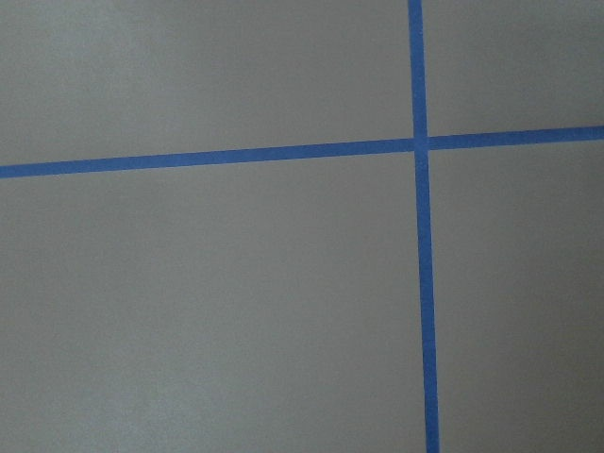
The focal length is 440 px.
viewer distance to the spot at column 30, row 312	36.0cm
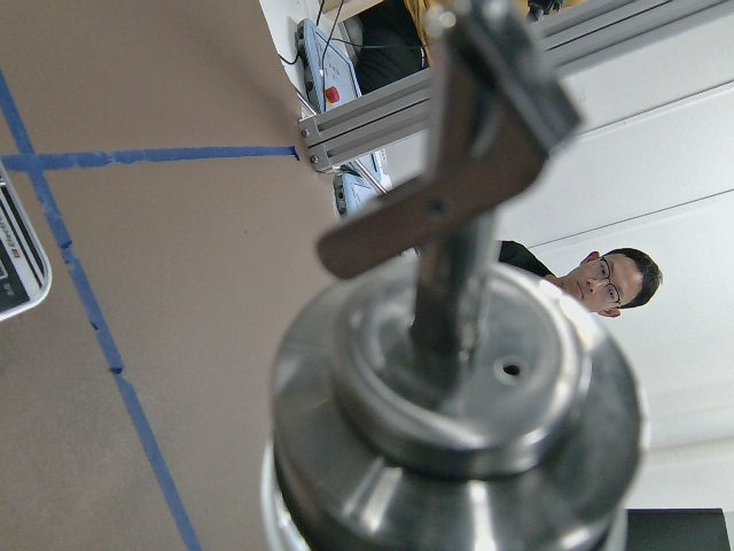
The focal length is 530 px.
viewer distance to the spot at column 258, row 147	54.2cm
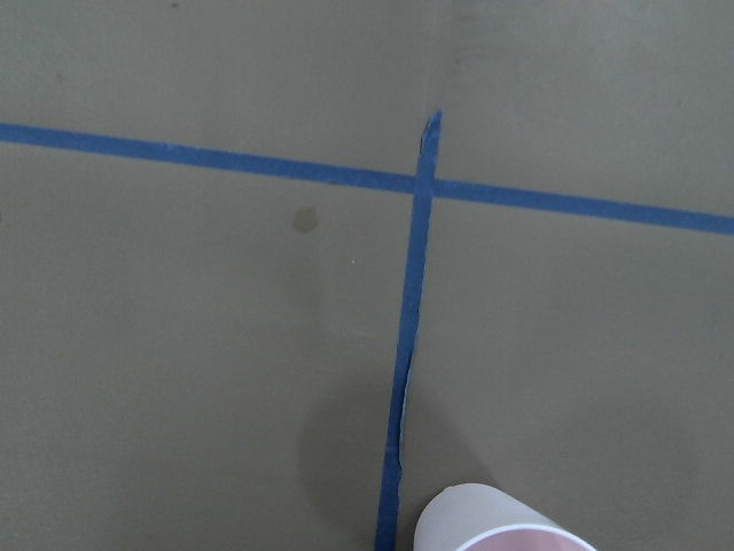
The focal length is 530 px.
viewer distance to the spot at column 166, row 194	27.4cm
